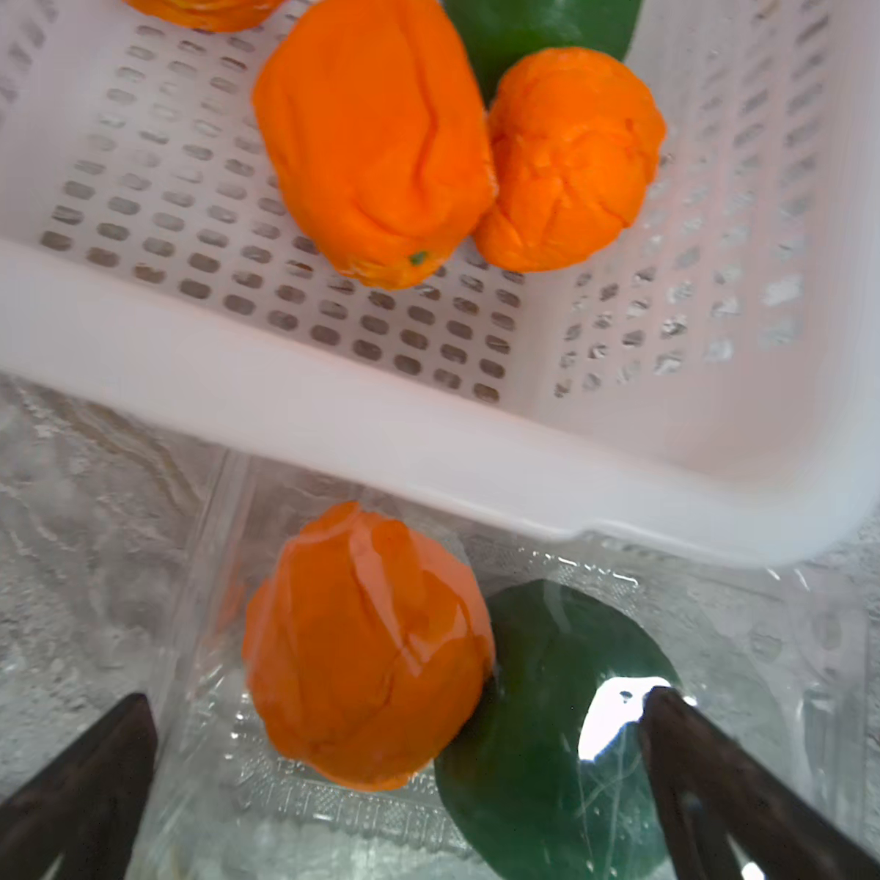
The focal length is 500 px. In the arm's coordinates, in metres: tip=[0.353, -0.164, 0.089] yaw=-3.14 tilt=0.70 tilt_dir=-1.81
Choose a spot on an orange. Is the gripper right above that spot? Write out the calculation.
Orange: at (363, 647)
Going straight down, the gripper lands at: (391, 694)
Gap right in the image ≈ -0.006 m
Gap up in the image ≈ 0.009 m
Image right, in the arm's axes = (cos(yaw), sin(yaw)) = (cos(-3.14), sin(-3.14)) = (-1.000, -0.002)
Image up, in the arm's axes = (-sin(yaw), cos(yaw)) = (0.002, -1.000)
Move = gap right · image right + gap up · image up = -0.006 · (-1.000, -0.002) + 0.009 · (0.002, -1.000) = (0.006, -0.009) m
New position = tip + move = (0.353, -0.164) + (0.006, -0.009) = (0.359, -0.173) m
Length of the move = √(0.006² + (-0.009)²) = 0.011 m
Lined up (within 0.02 m)? 0.011 < 0.02, so yes
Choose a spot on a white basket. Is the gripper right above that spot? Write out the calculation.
White basket: at (312, 397)
Going straight down, the gripper lands at: (391, 694)
Gap right in the image ≈ -0.020 m
Gap up in the image ≈ 0.050 m
Image right, in the arm's axes = (cos(yaw), sin(yaw)) = (cos(-3.14), sin(-3.14)) = (-1.000, -0.002)
Image up, in the arm's axes = (-sin(yaw), cos(yaw)) = (0.002, -1.000)
Move = gap right · image right + gap up · image up = -0.020 · (-1.000, -0.002) + 0.050 · (0.002, -1.000) = (0.020, -0.050) m
New position = tip + move = (0.353, -0.164) + (0.020, -0.050) = (0.373, -0.214) m
Length of the move = √(0.020² + (-0.050)²) = 0.054 m
Lined up (within 0.02 m)? 0.054 ≥ 0.02, so no
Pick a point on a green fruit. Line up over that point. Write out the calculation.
Green fruit: at (554, 724)
Going straight down, the gripper lands at: (391, 694)
Gap right in the image ≈ 0.037 m
Gap up in the image ≈ -0.007 m
Image right, in the arm's axes = (cos(yaw), sin(yaw)) = (cos(-3.14), sin(-3.14)) = (-1.000, -0.002)
Image up, in the arm's axes = (-sin(yaw), cos(yaw)) = (0.002, -1.000)
Move = gap right · image right + gap up · image up = 0.037 · (-1.000, -0.002) + (-0.007) · (0.002, -1.000) = (-0.037, 0.007) m
New position = tip + move = (0.353, -0.164) + (-0.037, 0.007) = (0.316, -0.157) m
Length of the move = √((-0.037)² + 0.007²) = 0.038 m
Lined up already (within 0.02 m)? 0.038 ≥ 0.02, so no
